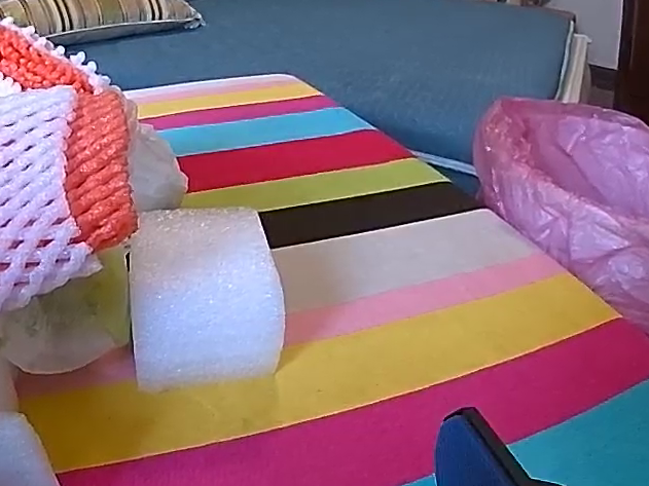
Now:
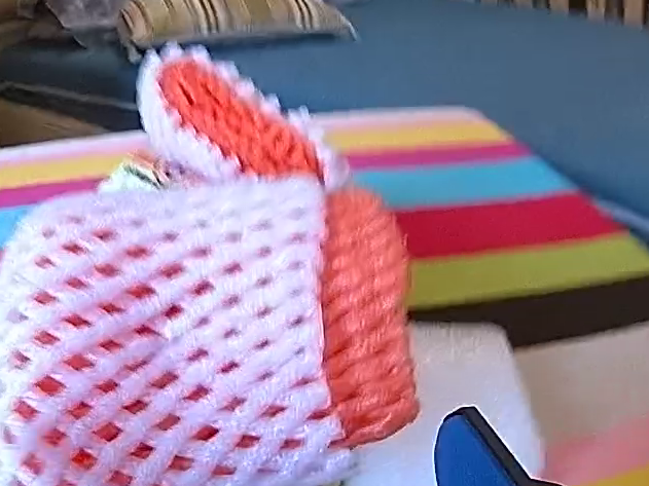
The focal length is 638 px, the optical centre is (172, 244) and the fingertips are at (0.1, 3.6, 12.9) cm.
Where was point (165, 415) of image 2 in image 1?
out of view
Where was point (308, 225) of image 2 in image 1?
[60, 110]
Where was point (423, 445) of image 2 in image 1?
[182, 285]
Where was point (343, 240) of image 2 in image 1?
[85, 120]
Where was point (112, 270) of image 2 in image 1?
out of view
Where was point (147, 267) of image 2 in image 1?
out of view
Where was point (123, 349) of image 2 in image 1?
out of view
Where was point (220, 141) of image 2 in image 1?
[21, 80]
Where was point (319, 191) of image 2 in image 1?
[74, 93]
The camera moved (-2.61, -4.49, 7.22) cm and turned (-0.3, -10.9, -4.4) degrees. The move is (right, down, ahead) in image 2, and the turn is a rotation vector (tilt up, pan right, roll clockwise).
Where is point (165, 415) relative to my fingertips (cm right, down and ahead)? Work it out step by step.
Same point in image 1: out of view, so can't triangulate
Depth by eye: about 13.6 cm
Right of the camera: about -0.2 cm
Down from the camera: about 3.8 cm
Offset = (right, down, depth) - fingertips = (-0.2, 3.8, 13.6) - (0.1, 3.6, 12.9) = (-0.3, 0.2, 0.7) cm
Would the fingertips close on that exact spot? maybe
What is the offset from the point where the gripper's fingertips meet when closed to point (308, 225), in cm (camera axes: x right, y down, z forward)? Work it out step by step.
Same point in image 1: (60, 110)
Lens distortion: small
Corrected for the turn = (60, 110) rotated by (0.3, 10.9, 4.4) degrees = (193, 105)
Shift in y = 105 - 225 = -120 px
Pixels from centre = 105 - 244 = -139 px
Depth = (focal length * move down - pixels from centre * move ahead) / shift = (638 * (-4.49) - (-139) * 7.22) / (-120) = (-2864.62 - (-1003.58)) / (-120) = -1861.04 / (-120) = 15.5 cm
Right of the camera = (x - centre x) * depth / focal length = (308 - 172) * 15.5 / 638 = 3.3 cm
Down from the camera = (y - centre y) * depth / focal length = (225 - 244) * 15.5 / 638 = -0.5 cm
Offset = (right, down, depth) - fingertips = (3.3, -0.5, 15.5) - (0.1, 3.6, 12.9) = (3.2, -4.1, 2.6) cm
Would the fingertips close on that exact spot? no
